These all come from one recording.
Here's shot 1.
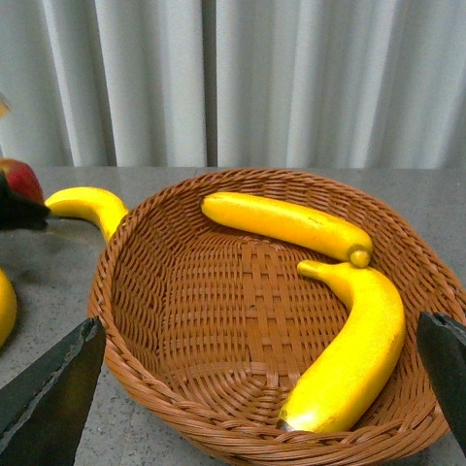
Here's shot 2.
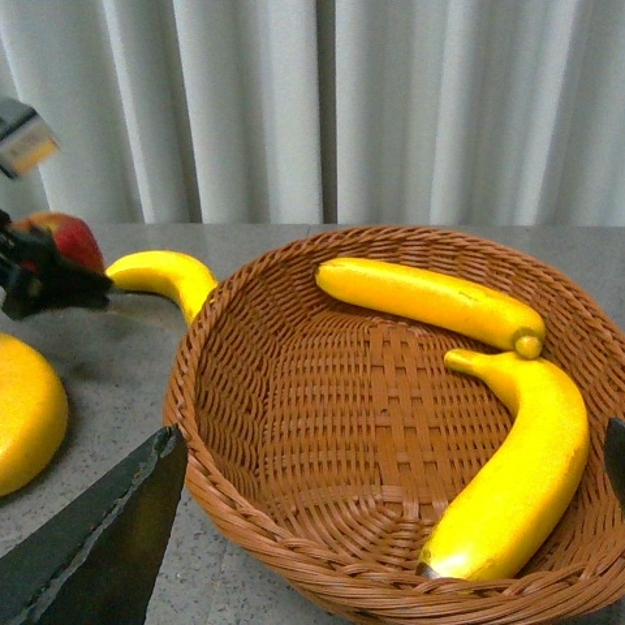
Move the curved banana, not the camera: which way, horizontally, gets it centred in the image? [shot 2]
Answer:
left
